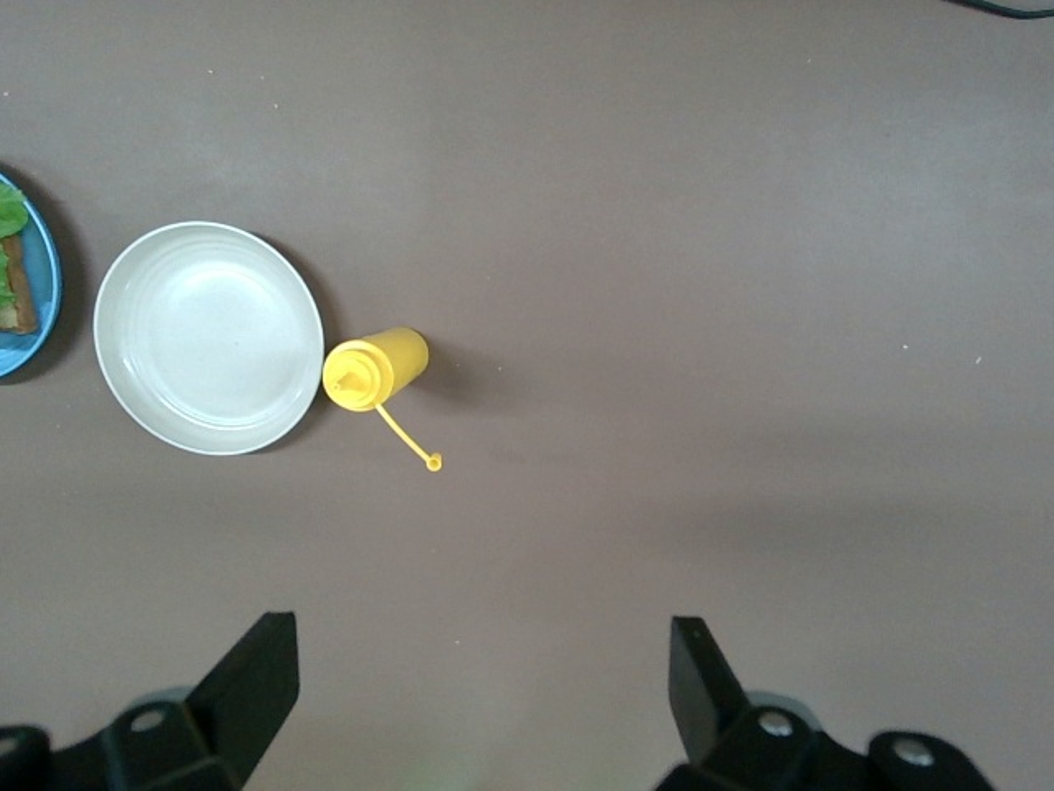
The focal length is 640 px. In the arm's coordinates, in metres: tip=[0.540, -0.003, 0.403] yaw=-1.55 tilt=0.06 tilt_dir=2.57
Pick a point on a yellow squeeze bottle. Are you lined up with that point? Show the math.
Yellow squeeze bottle: pixel (368, 369)
Spot straight below the gripper: (530, 389)
Offset right in the image: about -0.100 m
Offset up in the image: about 0.037 m
Image right, in the arm's axes = (cos(yaw), sin(yaw)) = (cos(-1.55), sin(-1.55)) = (0.021, -1.000)
Image up, in the arm's axes = (-sin(yaw), cos(yaw)) = (1.000, 0.021)
Move = offset right * image right + offset up * image up = -0.100 * (0.021, -1.000) + 0.037 * (1.000, 0.021) = (0.035, 0.101) m
New position = tip + move = (0.540, -0.003) + (0.035, 0.101) = (0.575, 0.098) m
Length of the move = sqrt(0.035^2 + 0.101^2) = 0.107 m
Lined up (within 0.02 m)? 0.107 >= 0.02, so no
